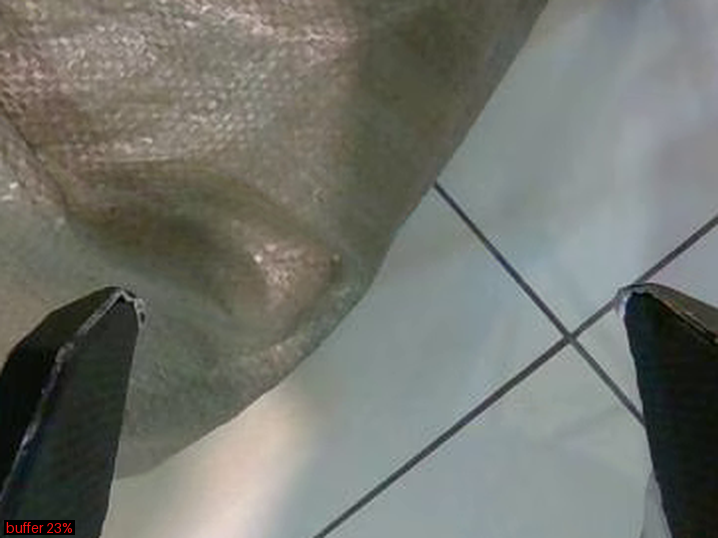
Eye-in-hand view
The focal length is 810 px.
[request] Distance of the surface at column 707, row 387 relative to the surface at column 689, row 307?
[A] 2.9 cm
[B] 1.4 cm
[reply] [B] 1.4 cm
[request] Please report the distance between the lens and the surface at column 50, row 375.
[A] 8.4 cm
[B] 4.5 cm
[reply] [A] 8.4 cm
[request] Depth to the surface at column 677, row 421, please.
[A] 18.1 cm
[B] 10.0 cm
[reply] [B] 10.0 cm
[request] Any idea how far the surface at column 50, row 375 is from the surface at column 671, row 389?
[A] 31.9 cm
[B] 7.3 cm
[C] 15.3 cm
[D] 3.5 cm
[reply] [B] 7.3 cm
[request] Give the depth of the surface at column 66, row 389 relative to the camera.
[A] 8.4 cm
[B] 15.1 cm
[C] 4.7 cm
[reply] [A] 8.4 cm
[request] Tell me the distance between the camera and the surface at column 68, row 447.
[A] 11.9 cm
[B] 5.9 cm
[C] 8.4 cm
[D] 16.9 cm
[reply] [C] 8.4 cm
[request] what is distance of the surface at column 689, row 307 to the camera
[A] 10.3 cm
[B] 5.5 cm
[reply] [A] 10.3 cm
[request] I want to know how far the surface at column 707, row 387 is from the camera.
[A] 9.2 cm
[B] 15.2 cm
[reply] [A] 9.2 cm
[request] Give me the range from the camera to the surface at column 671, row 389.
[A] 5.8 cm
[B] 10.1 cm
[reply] [B] 10.1 cm
